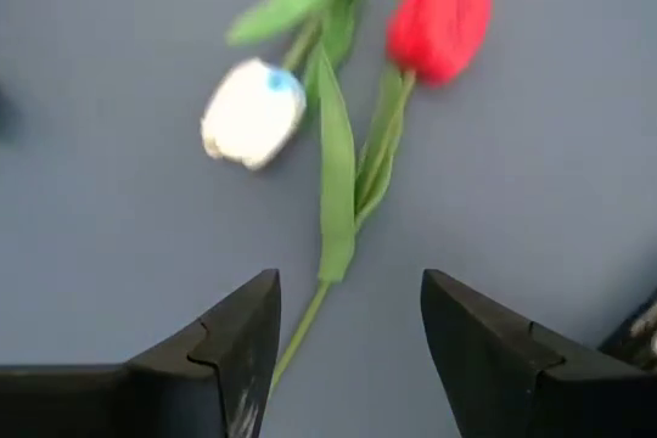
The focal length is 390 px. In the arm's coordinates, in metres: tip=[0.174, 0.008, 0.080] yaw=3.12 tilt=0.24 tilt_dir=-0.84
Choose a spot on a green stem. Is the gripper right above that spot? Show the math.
Green stem: at (336, 219)
Going straight down, the gripper lands at: (366, 225)
Offset right in the picture ~ -0.014 m
Offset up in the picture ~ 0.004 m
Picture right, in the arm's axes = (cos(yaw), sin(yaw)) = (cos(3.12), sin(3.12)) = (-1.000, 0.022)
Picture up, in the arm's axes = (-sin(yaw), cos(yaw)) = (-0.022, -1.000)
Move = offset right * picture right + offset up * picture up = -0.014 * (-1.000, 0.022) + 0.004 * (-0.022, -1.000) = (0.014, -0.004) m
Target = tip + move = (0.174, 0.008) + (0.014, -0.004) = (0.188, 0.004) m
Distance to move = sqrt(0.014**2 + (-0.004)**2) = 0.015 m
Lined up (within 0.02 m)? 0.015 < 0.02, so yes
